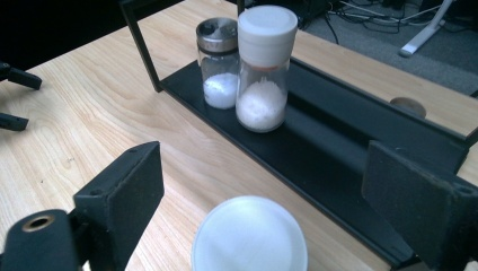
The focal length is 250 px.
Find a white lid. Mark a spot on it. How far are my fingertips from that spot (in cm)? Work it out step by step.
Where the fingertips would meet: pixel (258, 150), depth ≈ 11.2 cm
White lid: pixel (250, 237), depth ≈ 12.0 cm
Forward = object depth - fingertip depth = 12.0 - 11.2 = 0.8 cm
Right of the fingertips ≈ -0.3 cm
Down from the fingertips ≈ 4.3 cm
Straight-line distance = √(forward² + right² + down²) = √(0.8² + (-0.3)² + 4.3²) = 4.4 cm
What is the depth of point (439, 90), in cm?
38.1
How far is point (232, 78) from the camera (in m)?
0.31
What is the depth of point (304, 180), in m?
0.28
